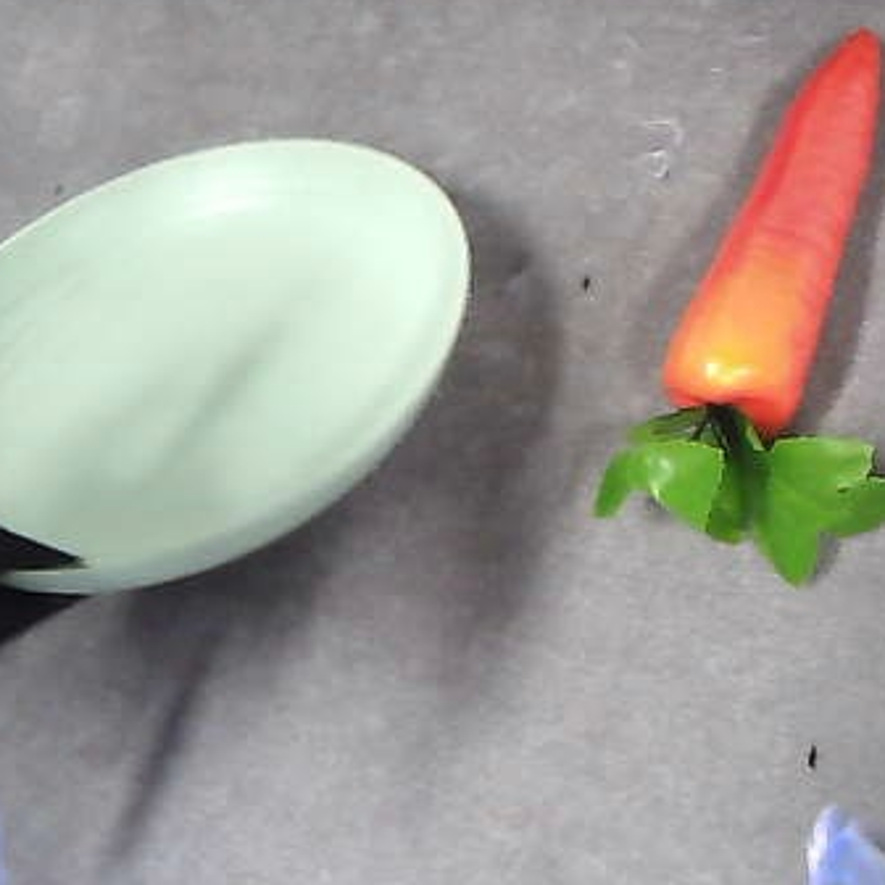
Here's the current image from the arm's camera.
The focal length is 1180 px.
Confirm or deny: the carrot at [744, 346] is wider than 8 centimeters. No
